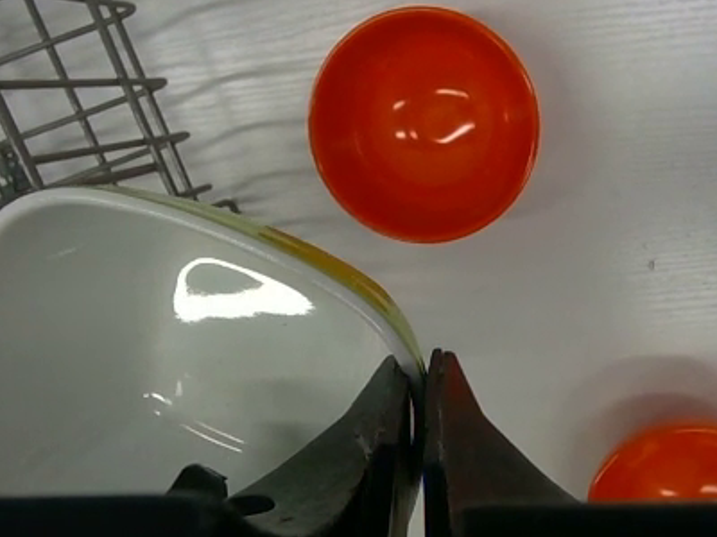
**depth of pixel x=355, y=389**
188 millimeters

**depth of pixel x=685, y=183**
367 millimeters

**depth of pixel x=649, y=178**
372 millimeters

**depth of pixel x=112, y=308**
191 millimeters

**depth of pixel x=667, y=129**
362 millimeters

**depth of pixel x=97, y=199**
162 millimeters

